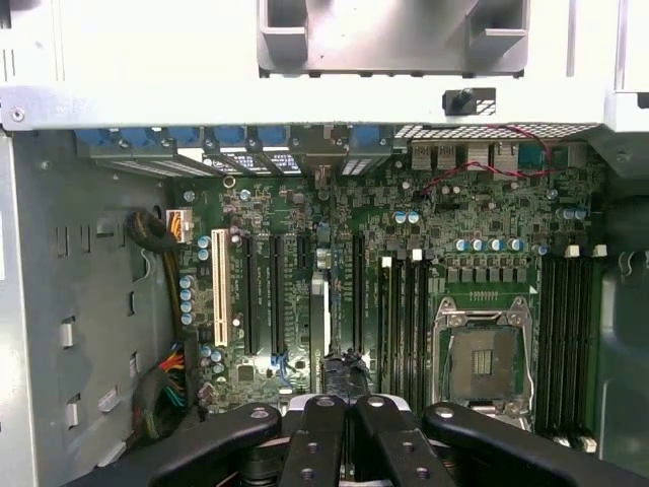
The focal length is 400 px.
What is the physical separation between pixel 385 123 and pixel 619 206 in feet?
0.759

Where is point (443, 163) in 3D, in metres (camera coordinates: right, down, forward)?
(0.084, -0.059, 0.280)

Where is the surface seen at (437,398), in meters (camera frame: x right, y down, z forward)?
(0.088, 0.116, 0.308)

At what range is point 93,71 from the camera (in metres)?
0.314

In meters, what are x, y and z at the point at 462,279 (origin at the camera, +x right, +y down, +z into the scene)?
(0.104, 0.023, 0.297)

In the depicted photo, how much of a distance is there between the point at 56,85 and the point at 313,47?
204 mm

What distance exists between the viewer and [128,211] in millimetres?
241

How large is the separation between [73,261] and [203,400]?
15.9cm

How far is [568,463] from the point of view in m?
0.079

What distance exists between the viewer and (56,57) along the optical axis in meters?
0.316

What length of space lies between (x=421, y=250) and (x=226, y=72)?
0.202 meters

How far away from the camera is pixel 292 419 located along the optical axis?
0.341ft

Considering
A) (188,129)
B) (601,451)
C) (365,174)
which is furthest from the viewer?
(601,451)

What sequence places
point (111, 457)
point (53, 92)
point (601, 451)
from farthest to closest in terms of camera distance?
point (601, 451) > point (111, 457) > point (53, 92)

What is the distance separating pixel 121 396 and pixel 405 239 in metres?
0.213

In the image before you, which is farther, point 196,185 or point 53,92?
point 196,185

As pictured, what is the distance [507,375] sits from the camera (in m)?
0.306

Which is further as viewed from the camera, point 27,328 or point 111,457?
point 111,457

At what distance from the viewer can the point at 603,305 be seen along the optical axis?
0.989 ft

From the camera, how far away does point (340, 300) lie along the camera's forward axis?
302 millimetres

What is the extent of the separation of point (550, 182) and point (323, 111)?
226mm

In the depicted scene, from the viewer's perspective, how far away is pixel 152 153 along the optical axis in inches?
7.39

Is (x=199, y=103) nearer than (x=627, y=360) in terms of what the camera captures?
Yes
